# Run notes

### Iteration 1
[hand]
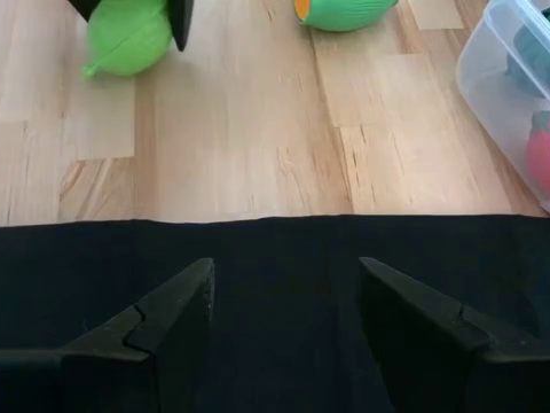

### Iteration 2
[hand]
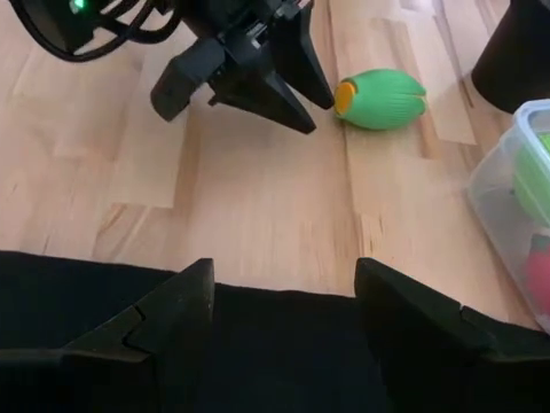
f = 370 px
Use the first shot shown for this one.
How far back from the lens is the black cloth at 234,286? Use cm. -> 20.5 cm
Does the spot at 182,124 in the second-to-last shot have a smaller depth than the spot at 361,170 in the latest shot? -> yes
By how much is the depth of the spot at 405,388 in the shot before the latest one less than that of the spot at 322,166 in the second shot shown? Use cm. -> 22.9 cm
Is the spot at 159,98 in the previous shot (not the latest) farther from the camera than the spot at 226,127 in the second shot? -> no
